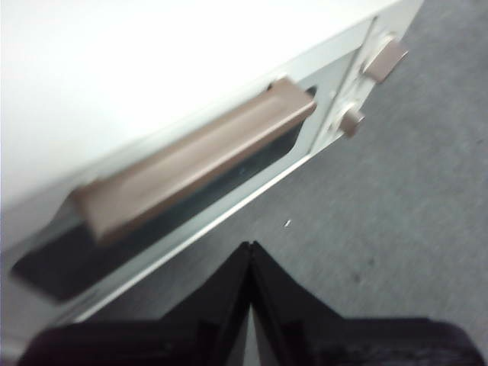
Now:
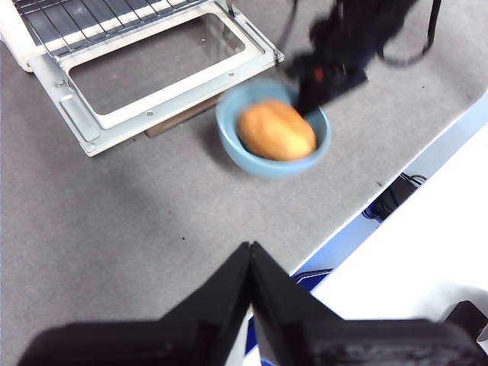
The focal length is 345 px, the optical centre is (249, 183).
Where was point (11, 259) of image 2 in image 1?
out of view
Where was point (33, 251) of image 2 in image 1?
out of view
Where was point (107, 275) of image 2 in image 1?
out of view
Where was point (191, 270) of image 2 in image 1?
out of view
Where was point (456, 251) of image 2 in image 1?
out of view
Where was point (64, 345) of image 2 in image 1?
on the gripper
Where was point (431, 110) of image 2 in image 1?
out of view
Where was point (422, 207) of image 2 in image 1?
out of view
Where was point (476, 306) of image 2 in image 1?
out of view
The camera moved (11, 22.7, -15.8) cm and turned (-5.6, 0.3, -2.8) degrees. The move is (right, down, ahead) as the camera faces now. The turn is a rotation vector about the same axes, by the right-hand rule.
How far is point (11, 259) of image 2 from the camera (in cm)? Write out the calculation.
Same point in image 1: out of view, so can't triangulate
Estimated depth ~ 37.1 cm
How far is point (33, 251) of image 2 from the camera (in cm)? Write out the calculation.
Same point in image 1: out of view, so can't triangulate
Estimated depth ~ 37.8 cm
